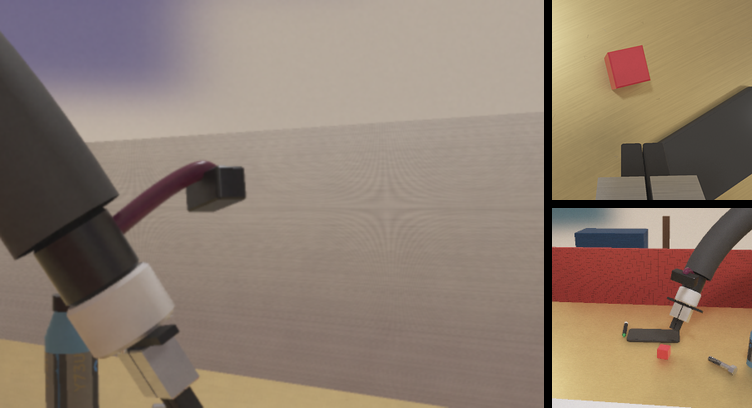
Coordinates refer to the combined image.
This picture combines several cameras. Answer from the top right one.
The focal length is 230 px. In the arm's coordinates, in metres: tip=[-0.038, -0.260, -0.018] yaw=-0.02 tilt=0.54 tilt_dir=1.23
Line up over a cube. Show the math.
Cube: at (627, 67)
Going straight down, the gripper lands at: (626, 136)
Offset right in the picture: about -0.003 m
Offset up in the picture: about 0.055 m
Picture right, in the arm's axes = (cos(yaw), sin(yaw)) = (cos(-0.02), sin(-0.02)) = (1.000, -0.020)
Picture up, in the arm's axes = (-sin(yaw), cos(yaw)) = (0.020, 1.000)
Move = offset right * picture right + offset up * picture up = -0.003 * (1.000, -0.020) + 0.055 * (0.020, 1.000) = (-0.002, 0.055) m
Goal = tip + move = (-0.038, -0.260) + (-0.002, 0.055) = (-0.040, -0.205) m
Distance to move = sqrt((-0.002)^2 + 0.055^2) = 0.055 m
Already lined up (within 0.02 m)? 0.055 >= 0.02, so no
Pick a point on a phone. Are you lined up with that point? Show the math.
Phone: at (726, 143)
Going straight down, the gripper lands at: (626, 136)
Offset right in the picture: about 0.087 m
Offset up in the picture: about -0.009 m
Picture right, in the arm's axes = (cos(yaw), sin(yaw)) = (cos(-0.02), sin(-0.02)) = (1.000, -0.020)
Picture up, in the arm's axes = (-sin(yaw), cos(yaw)) = (0.020, 1.000)
Move = offset right * picture right + offset up * picture up = 0.087 * (1.000, -0.020) + (-0.009) * (0.020, 1.000) = (0.087, -0.011) m
Goal = tip + move = (-0.038, -0.260) + (0.087, -0.011) = (0.049, -0.271) m
Distance to move = sqrt(0.087^2 + (-0.011)^2) = 0.088 m
Lined up (within 0.02 m)? 0.088 >= 0.02, so no
